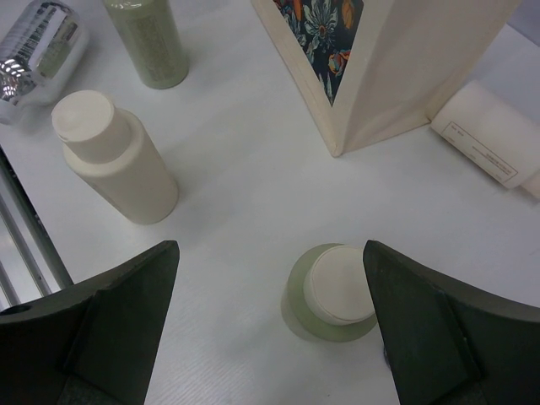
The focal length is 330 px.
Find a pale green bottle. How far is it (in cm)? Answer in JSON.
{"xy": [145, 24], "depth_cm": 36.0}
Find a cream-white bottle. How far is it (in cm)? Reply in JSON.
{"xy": [110, 149], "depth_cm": 25.8}
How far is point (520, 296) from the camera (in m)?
0.354
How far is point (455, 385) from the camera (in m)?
0.075
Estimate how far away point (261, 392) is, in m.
0.316
